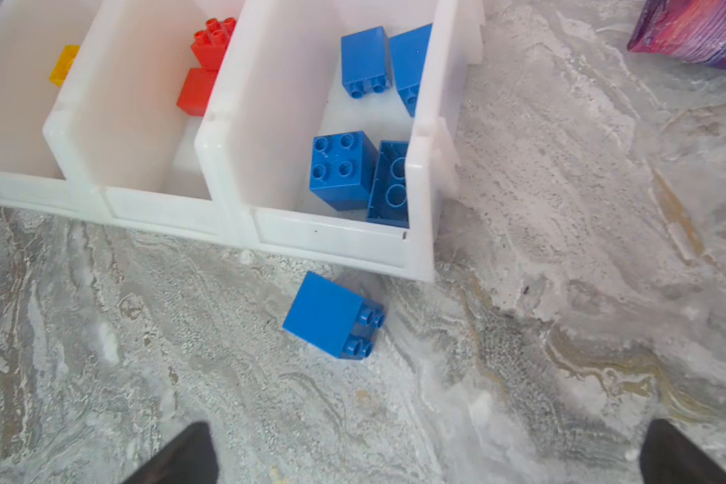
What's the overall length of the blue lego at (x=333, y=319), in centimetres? Best guess, 4.7 centimetres.
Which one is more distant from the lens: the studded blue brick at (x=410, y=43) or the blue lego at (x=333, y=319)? The studded blue brick, by depth.
